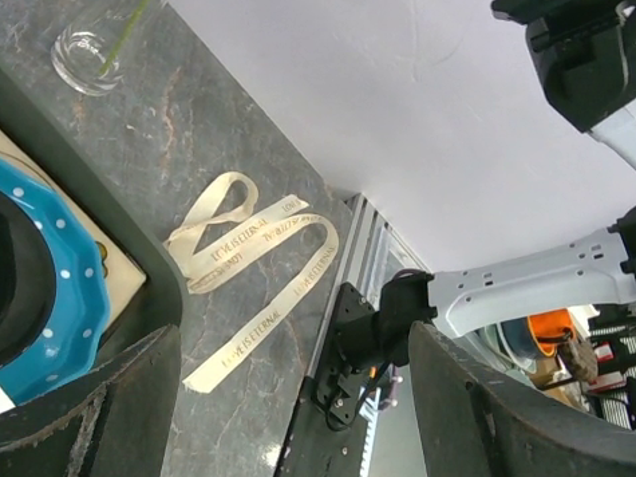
viewer distance to point (110, 148): 53 centimeters
estimated depth of point (533, 34): 35 centimeters
camera range to point (632, 263): 48 centimeters
